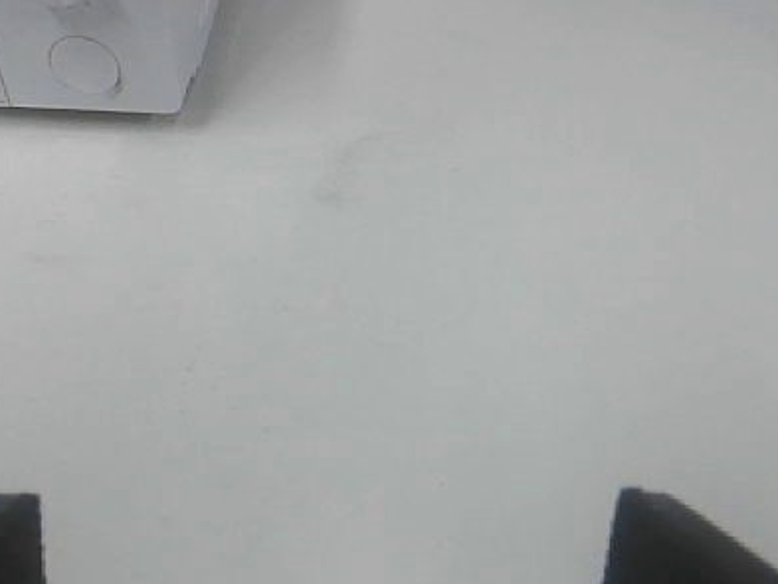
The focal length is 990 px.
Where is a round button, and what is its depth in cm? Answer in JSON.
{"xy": [86, 64], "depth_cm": 50.5}
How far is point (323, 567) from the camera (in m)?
0.371
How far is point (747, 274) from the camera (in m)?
0.460
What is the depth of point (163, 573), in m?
0.373
